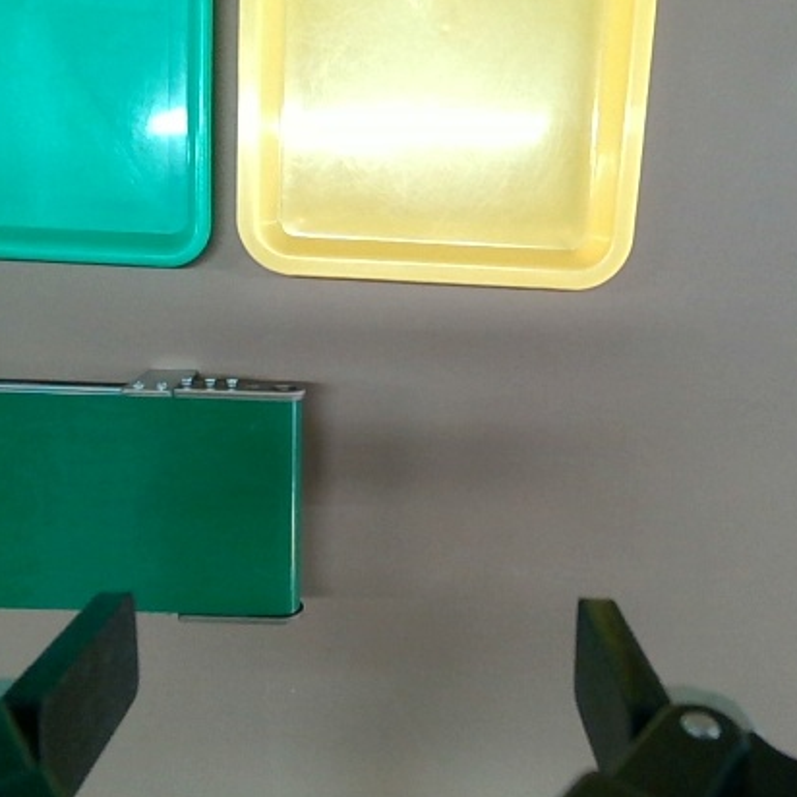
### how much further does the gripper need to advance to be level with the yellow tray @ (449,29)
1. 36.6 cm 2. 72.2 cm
1.

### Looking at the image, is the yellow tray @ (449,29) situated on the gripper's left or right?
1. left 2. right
2.

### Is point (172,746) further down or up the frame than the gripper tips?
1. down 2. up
1.

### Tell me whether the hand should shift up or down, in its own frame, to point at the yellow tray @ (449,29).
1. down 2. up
2.

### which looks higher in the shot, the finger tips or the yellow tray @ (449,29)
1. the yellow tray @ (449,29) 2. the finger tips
1.

